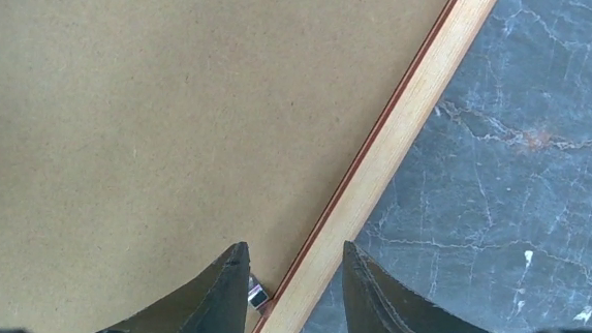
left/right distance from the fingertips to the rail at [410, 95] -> Right 4.7 centimetres.
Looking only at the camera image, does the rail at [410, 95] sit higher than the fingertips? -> Yes.
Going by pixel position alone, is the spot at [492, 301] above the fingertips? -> No.
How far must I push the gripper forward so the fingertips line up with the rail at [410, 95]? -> 6.7 centimetres.
